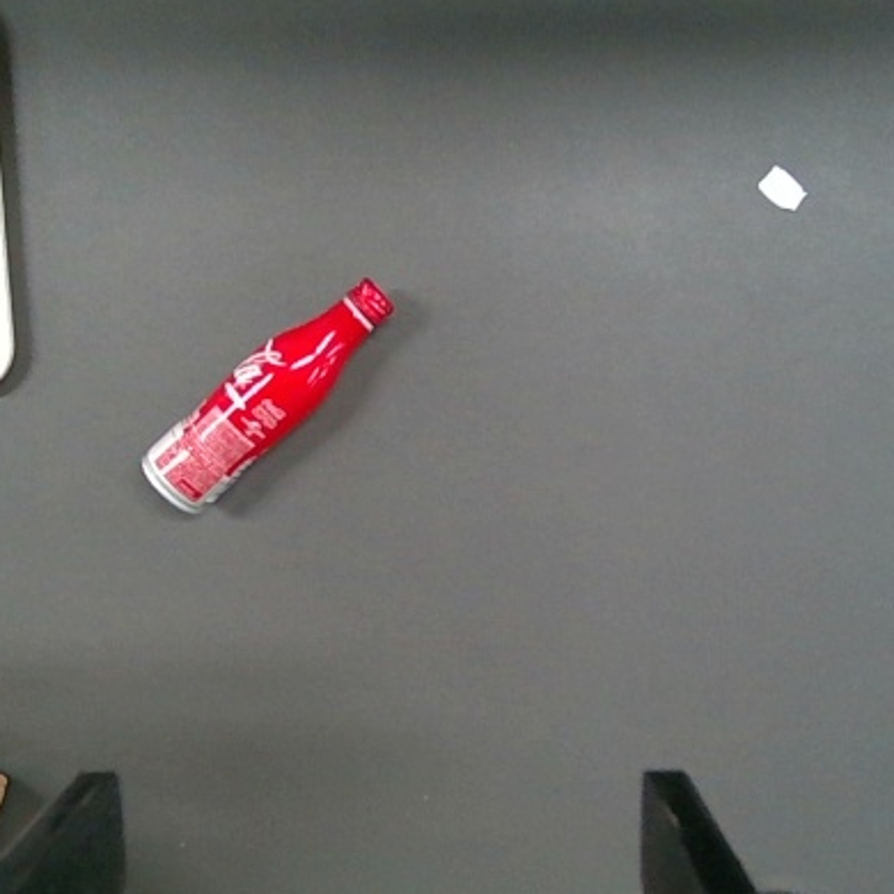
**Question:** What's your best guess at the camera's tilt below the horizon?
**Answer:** 87°

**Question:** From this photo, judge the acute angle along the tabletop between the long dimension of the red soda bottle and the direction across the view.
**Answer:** 42°

